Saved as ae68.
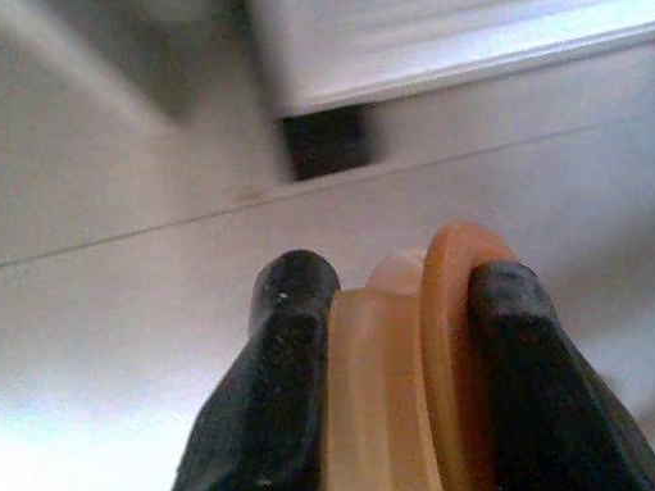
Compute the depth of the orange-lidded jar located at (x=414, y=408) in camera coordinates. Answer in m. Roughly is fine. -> 0.07
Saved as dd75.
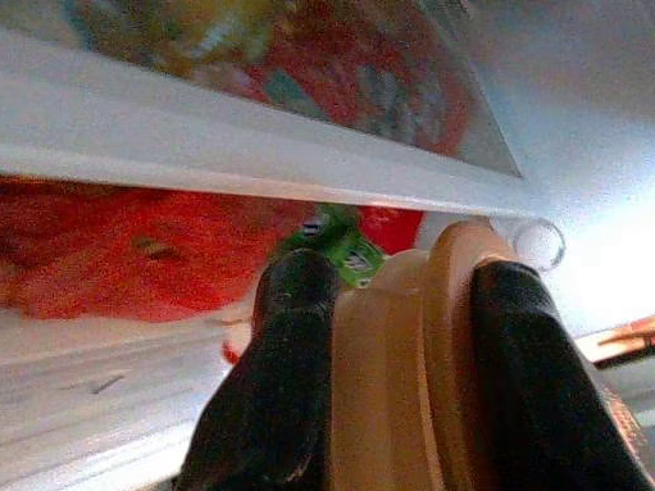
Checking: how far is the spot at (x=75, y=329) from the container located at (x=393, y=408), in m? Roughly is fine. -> 0.29
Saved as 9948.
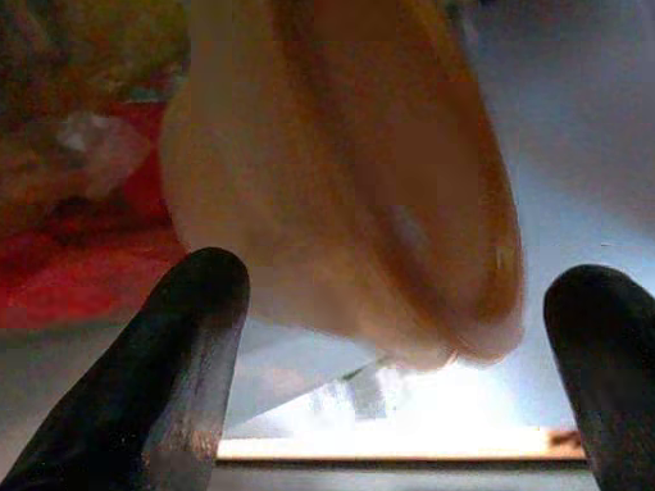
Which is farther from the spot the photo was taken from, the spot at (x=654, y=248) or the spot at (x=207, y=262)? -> spot at (x=654, y=248)
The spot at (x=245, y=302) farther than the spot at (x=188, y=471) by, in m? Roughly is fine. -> 0.03
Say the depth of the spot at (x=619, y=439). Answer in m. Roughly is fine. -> 0.07
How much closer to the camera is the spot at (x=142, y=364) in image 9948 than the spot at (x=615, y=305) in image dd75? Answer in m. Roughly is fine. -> 0.36
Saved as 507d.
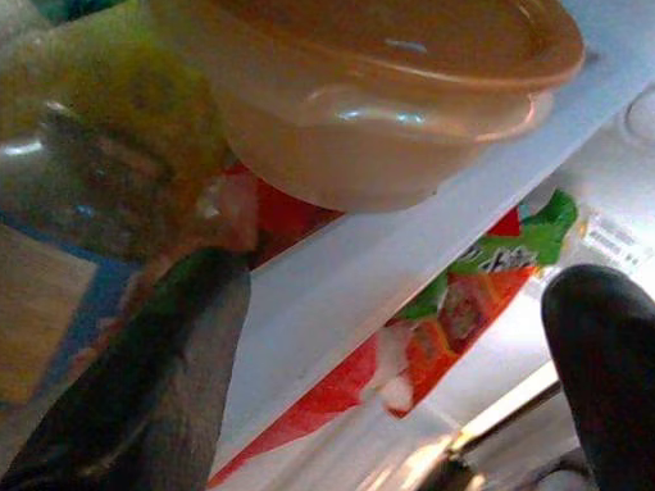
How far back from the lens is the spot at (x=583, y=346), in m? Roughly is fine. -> 0.08
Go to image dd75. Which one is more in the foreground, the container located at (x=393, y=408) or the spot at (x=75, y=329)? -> container located at (x=393, y=408)
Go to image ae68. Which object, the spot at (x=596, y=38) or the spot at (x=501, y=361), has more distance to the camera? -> spot at (x=596, y=38)
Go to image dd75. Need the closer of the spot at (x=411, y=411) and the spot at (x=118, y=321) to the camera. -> spot at (x=411, y=411)
